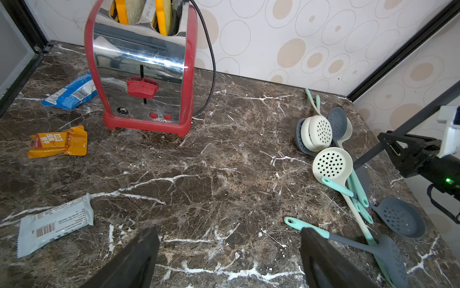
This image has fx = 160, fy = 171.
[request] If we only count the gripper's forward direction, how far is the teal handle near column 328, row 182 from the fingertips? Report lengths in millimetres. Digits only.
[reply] 270
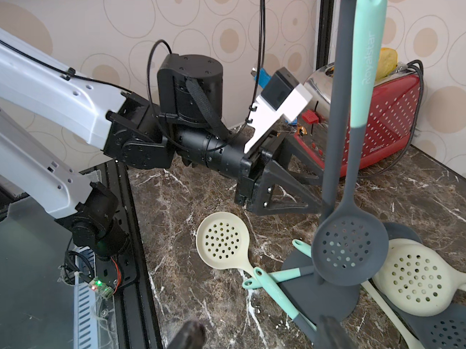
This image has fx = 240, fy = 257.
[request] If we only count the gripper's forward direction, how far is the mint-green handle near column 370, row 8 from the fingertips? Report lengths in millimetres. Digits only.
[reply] 130
